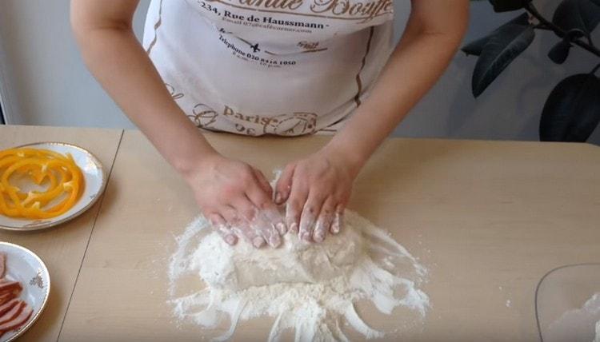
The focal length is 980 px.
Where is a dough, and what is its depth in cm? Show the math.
Location: (279, 260)
Endpoints: (199, 267), (364, 252)
Size in pixels = sqrt((364 - 199)^2 + (267 - 252)^2) = 166 px
Physical size ≈ 24.3 cm
Depth = focal length * physical size / size in pixels = 980 * 24.3 / 166 = 143.5 cm
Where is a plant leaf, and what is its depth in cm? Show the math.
Location: (500, 54)
Endpoints: (472, 89), (526, 25)
Size in pixels = sqrt((526 - 472)^2 + (89 - 25)^2) = 84 px
Physical size ≈ 17.1 cm
Depth = focal length * physical size / size in pixels = 980 * 17.1 / 84 = 199.5 cm
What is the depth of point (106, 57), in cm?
150.7
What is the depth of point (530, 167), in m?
1.661
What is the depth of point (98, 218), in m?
1.507
